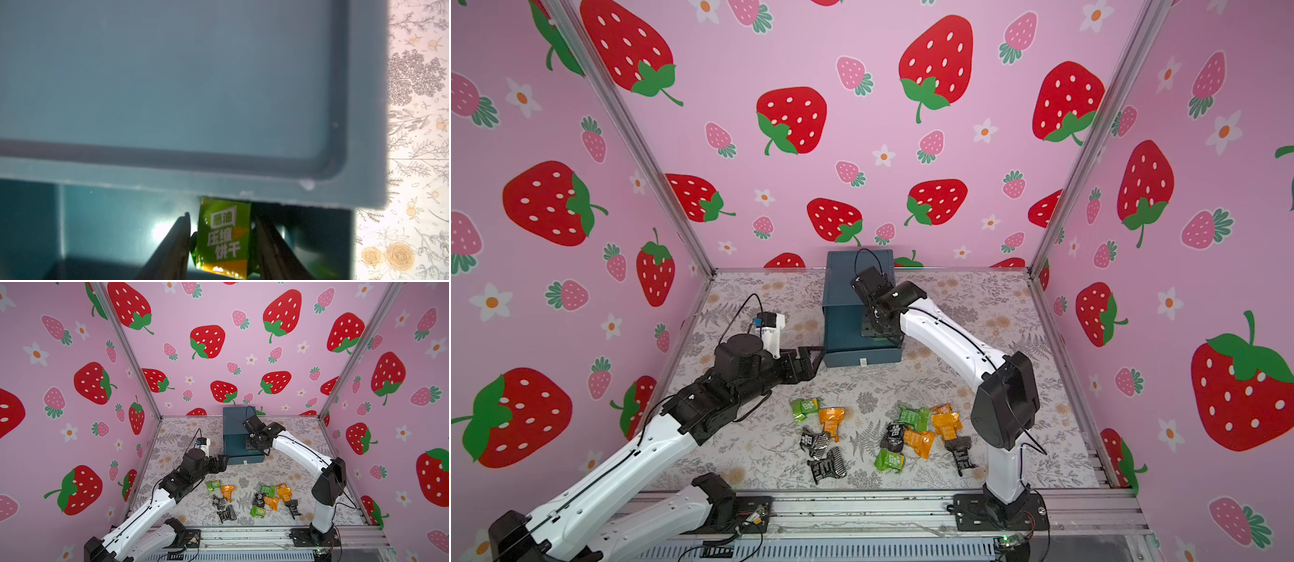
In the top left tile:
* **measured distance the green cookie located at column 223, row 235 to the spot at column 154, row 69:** 81 millimeters
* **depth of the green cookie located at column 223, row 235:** 85 millimeters
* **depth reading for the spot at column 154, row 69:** 54 millimeters
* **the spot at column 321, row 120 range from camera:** 46 millimeters
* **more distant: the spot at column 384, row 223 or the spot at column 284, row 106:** The spot at column 384, row 223
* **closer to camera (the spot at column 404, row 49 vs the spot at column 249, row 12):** The spot at column 249, row 12
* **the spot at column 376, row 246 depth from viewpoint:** 244 millimeters
